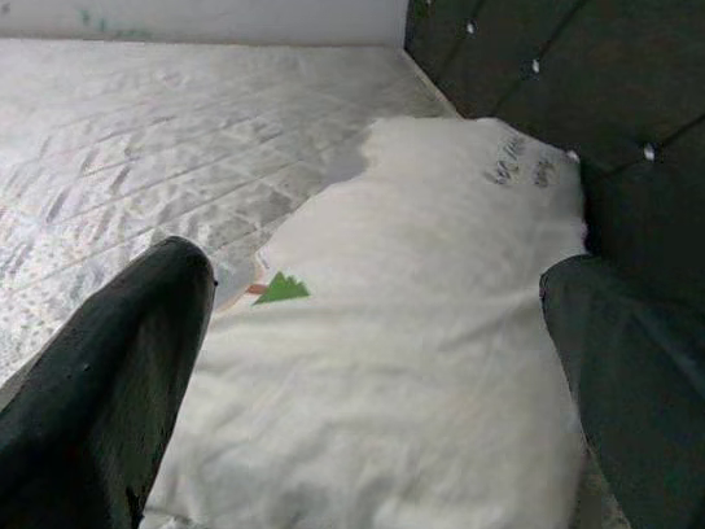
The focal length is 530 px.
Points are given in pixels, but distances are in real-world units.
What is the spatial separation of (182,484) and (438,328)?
0.218 meters

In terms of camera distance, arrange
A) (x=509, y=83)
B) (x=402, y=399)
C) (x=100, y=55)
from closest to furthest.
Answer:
(x=402, y=399), (x=509, y=83), (x=100, y=55)

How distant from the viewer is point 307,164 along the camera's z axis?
0.862 meters

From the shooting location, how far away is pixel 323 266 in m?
0.431

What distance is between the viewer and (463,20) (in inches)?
40.21

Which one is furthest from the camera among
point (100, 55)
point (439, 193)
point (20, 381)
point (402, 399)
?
point (100, 55)

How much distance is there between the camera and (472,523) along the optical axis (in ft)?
1.073

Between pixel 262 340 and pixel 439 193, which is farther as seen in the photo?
pixel 439 193

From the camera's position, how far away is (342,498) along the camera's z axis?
34.3 cm

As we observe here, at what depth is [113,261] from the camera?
2.064ft

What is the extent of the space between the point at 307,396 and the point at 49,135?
0.765m

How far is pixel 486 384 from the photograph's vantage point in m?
0.366

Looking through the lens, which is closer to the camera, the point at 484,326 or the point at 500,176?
the point at 484,326

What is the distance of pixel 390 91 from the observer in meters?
1.136

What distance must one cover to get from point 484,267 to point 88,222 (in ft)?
1.724

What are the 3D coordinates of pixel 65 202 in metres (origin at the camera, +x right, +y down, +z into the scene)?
(-0.402, -0.086, 0.719)

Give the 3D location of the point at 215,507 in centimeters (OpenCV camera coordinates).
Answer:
(-9.8, 17.3, 38.0)

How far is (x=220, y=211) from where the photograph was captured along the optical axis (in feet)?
2.406

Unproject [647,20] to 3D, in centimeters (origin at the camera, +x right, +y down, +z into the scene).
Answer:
(32.5, -27.0, 58.3)

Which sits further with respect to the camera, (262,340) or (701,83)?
(701,83)

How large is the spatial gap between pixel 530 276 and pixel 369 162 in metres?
0.219

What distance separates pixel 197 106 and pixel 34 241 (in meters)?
0.466

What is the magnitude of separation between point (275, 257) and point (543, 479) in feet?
0.868
